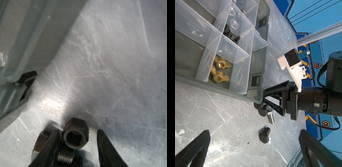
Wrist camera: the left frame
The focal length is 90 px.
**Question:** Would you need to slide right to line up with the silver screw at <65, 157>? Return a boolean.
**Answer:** False

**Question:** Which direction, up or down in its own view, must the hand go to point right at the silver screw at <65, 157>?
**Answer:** down

